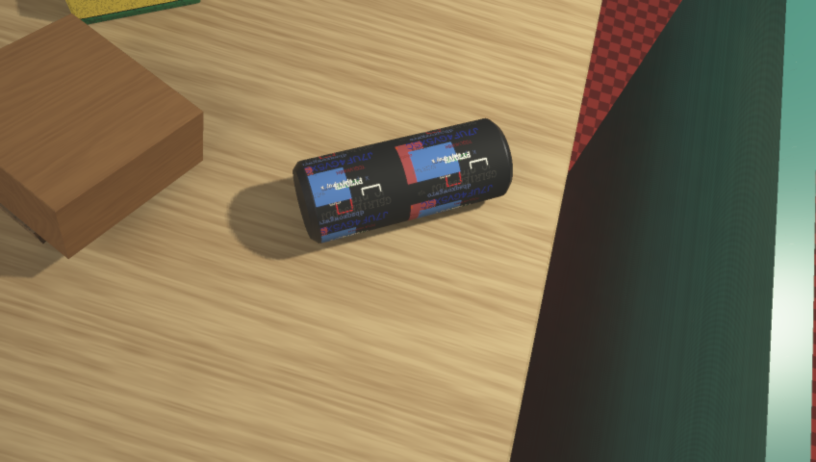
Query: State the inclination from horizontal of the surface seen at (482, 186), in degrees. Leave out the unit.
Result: 64
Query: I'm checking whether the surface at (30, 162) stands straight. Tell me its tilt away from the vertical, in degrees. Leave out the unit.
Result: 78
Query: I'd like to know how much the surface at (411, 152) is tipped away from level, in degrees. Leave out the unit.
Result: 8
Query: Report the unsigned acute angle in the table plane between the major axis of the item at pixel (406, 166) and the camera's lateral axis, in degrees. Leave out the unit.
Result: 19
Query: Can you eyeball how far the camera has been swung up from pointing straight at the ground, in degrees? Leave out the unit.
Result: 25
